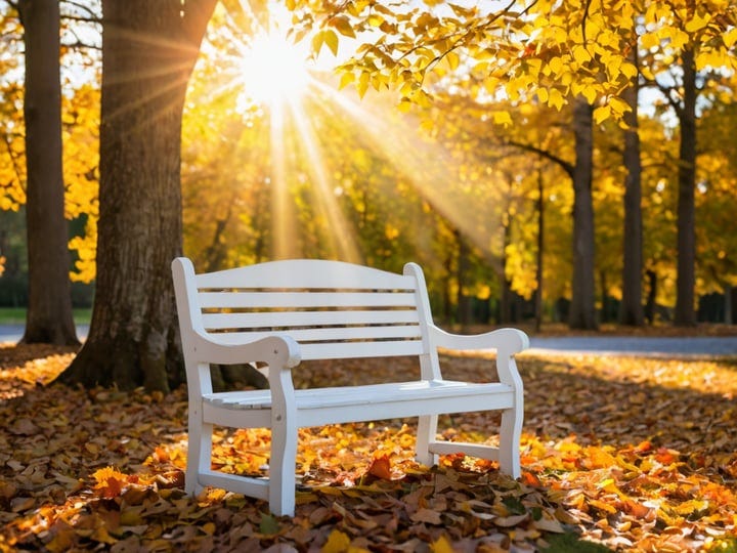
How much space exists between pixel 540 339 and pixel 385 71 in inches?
649

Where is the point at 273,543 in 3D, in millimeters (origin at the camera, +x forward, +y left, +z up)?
(3404, 347, -978)

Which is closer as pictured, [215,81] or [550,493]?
[550,493]

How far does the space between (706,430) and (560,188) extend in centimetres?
2076

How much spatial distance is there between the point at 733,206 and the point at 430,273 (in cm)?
1021

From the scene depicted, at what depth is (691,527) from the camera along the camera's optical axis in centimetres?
392

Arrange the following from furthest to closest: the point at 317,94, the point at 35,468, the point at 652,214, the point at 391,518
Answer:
the point at 652,214 > the point at 317,94 > the point at 35,468 > the point at 391,518

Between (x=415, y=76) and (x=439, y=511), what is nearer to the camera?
(x=439, y=511)

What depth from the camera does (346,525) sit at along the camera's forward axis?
139 inches

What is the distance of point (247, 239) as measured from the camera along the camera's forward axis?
2998 centimetres

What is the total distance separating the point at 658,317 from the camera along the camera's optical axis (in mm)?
47938

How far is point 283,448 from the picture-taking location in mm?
3748

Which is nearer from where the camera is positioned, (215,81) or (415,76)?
(415,76)

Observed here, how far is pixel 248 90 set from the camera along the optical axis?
1689 cm

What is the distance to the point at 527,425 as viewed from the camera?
24.9 ft

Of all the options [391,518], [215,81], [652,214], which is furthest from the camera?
[652,214]

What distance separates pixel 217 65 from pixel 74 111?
8.80 ft

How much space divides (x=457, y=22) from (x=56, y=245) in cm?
976

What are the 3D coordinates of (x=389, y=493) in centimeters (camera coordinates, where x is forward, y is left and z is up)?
(409, -9, -95)

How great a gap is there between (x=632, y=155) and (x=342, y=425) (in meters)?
18.5

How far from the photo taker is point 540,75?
5715mm

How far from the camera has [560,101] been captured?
541cm

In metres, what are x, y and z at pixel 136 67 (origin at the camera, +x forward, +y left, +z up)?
(8.32, 2.08, 1.88)
